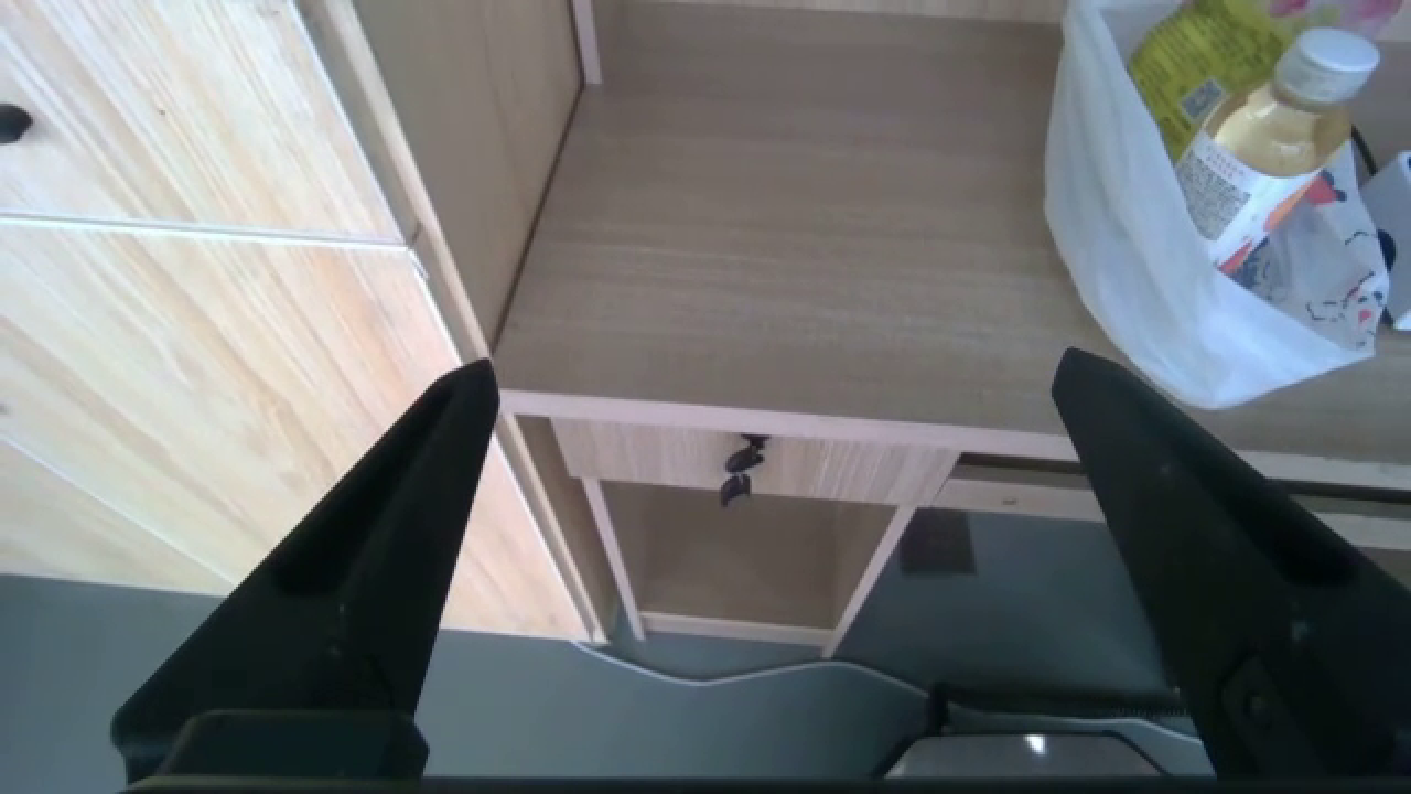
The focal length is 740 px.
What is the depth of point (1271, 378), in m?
0.404
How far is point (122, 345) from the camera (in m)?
0.493
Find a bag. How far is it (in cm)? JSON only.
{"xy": [1226, 338], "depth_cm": 39.8}
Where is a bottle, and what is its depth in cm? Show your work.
Pixel: (1271, 135)
Edges: (1224, 100), (1318, 173)
Apparent size = sqrt((1318 - 1224)^2 + (173 - 100)^2) = 119 px
True size: about 6.4 cm
Depth = focal length * true size / apparent size = 740 * 6.4 / 119 = 39.8 cm
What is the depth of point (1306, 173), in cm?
40.7
